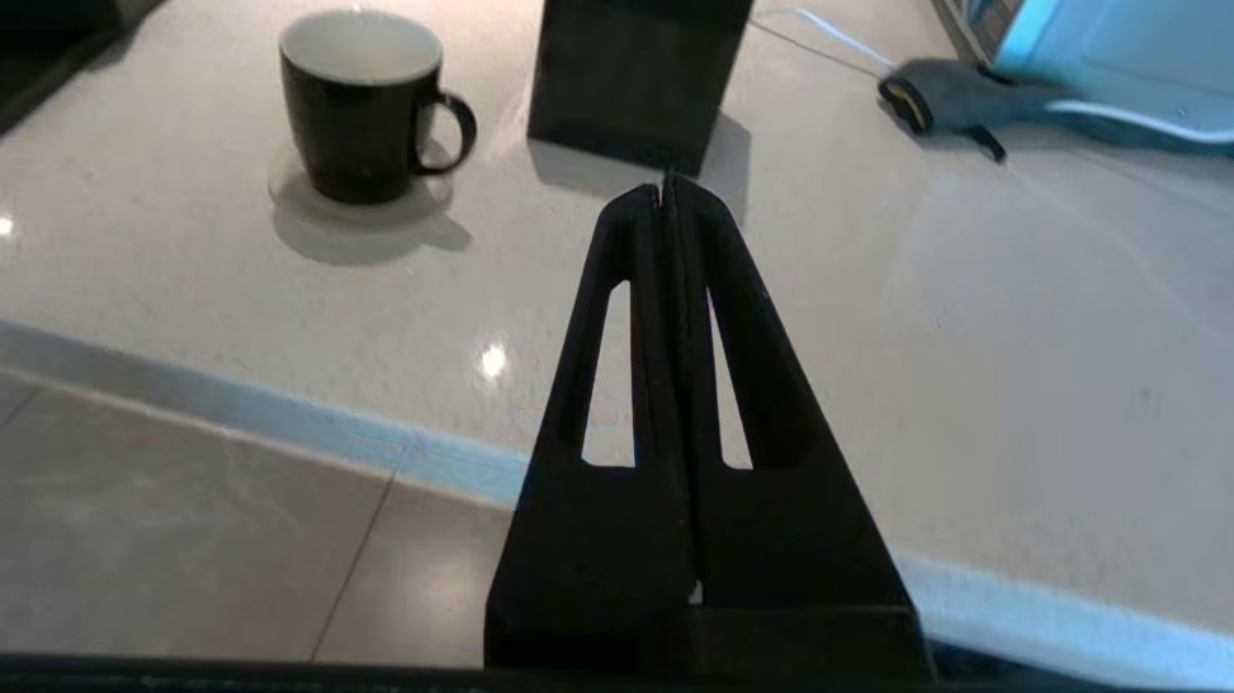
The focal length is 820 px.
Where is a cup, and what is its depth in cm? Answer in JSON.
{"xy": [364, 103], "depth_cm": 44.1}
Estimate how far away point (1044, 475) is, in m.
0.418
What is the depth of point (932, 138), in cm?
66.4
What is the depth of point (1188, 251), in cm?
60.0
